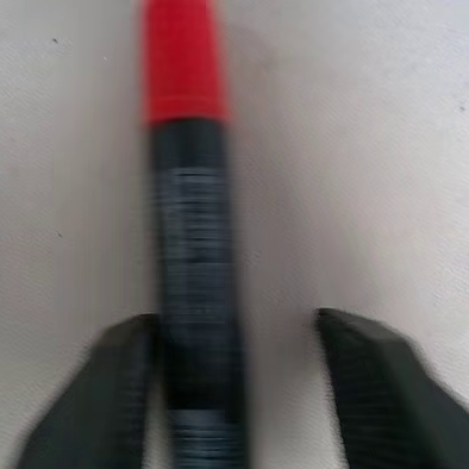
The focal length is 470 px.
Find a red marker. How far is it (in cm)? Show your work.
Position in the image: (186, 107)
Endpoints: (160, 288), (235, 283)
Size in the image = √((235 − 160)² + (288 − 283)²) = 75 px
Physical size ≈ 1.4 cm
Depth = focal length × physical size / size in the image = 470 × 1.4 / 75 = 8.8 cm
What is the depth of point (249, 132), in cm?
10.5
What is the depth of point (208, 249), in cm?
8.8
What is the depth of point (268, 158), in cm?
10.5
